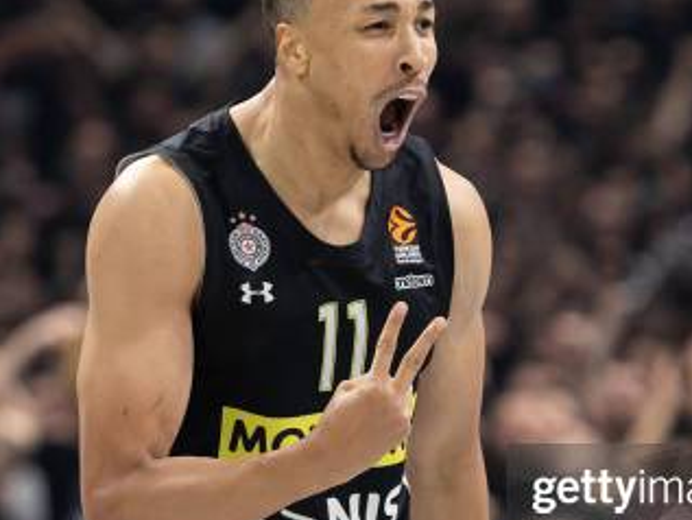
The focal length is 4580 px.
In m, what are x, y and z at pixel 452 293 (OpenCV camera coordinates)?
(0.18, 0.06, 7.80)

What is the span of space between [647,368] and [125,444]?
12395 millimetres

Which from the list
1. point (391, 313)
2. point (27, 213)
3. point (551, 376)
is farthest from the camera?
point (27, 213)

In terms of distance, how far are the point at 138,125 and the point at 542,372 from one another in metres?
6.59

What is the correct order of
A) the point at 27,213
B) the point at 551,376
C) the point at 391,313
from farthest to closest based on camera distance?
the point at 27,213 → the point at 551,376 → the point at 391,313

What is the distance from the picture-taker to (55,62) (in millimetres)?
25978

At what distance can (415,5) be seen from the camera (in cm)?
732

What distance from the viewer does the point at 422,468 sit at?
316 inches

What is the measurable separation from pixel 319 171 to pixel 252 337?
384mm

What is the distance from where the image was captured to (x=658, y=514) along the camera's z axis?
9565 mm

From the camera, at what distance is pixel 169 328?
7045mm

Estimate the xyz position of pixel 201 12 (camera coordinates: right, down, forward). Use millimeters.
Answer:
(-849, -1460, 27040)

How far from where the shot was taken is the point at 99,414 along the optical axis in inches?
274

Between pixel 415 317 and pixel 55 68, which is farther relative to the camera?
pixel 55 68

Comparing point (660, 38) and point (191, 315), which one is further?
point (660, 38)

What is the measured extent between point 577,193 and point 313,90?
1725cm

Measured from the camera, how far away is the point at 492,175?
2465 cm

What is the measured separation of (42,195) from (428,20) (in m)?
16.9

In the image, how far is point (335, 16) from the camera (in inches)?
288

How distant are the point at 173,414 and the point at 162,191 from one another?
38 cm

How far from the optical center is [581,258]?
76.5 feet

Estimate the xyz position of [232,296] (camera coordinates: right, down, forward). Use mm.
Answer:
(-179, 57, 7236)
